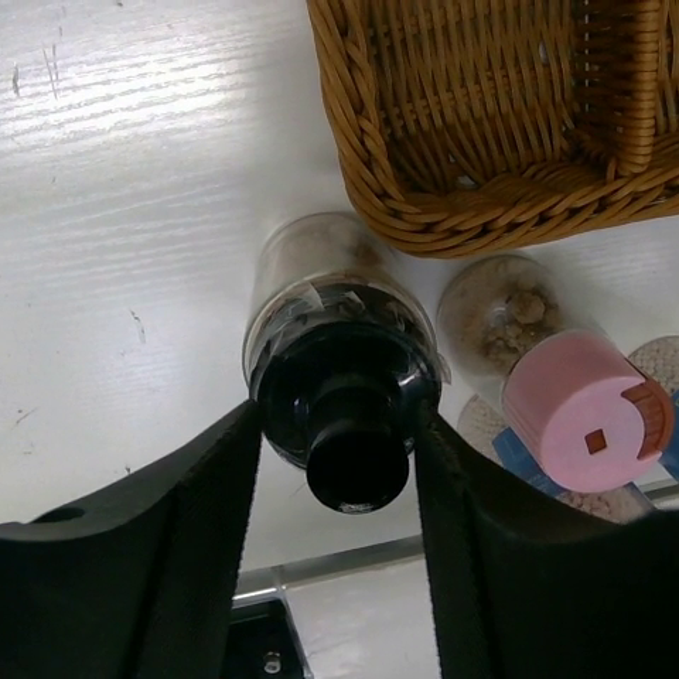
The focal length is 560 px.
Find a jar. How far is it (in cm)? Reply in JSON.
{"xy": [593, 420], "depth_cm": 17.7}
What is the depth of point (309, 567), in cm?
33.2
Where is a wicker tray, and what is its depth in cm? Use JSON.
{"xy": [500, 123], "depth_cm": 23.1}
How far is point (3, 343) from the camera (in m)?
0.25
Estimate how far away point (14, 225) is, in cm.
23.0
